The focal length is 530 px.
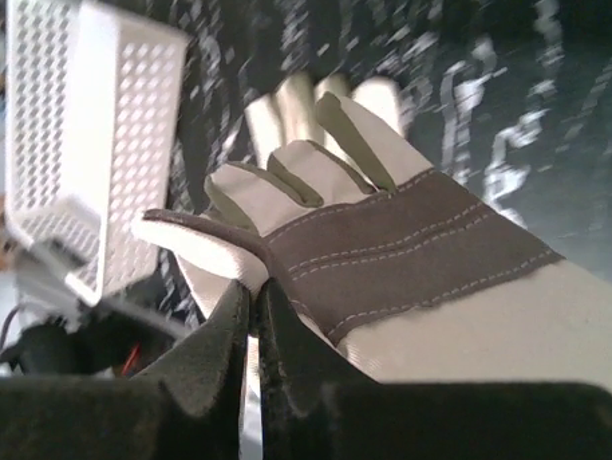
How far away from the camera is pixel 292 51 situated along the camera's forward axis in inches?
16.83

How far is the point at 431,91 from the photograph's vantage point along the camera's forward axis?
0.366 m

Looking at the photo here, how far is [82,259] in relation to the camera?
0.599 meters

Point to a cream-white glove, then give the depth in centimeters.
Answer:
(426, 255), 20.0 centimeters

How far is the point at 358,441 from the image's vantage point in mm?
31

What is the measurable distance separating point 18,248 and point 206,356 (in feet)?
2.930

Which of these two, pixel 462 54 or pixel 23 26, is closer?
pixel 462 54

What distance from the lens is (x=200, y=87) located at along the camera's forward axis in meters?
0.500

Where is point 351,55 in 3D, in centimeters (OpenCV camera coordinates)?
(3.4, -13.1, 39.7)

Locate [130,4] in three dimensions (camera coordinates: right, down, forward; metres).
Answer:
(-0.185, -0.238, 0.537)

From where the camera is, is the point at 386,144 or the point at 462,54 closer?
the point at 386,144

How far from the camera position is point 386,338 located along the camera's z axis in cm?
17.4

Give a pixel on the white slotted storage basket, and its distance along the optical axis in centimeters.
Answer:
[85,136], 63.6 centimeters

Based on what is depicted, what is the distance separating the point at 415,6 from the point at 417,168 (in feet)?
0.577

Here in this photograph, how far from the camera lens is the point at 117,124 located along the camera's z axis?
0.461 m

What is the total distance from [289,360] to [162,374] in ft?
0.069

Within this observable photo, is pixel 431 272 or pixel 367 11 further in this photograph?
pixel 367 11

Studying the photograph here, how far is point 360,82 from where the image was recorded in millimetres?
395

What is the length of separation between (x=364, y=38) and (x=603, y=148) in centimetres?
17.5
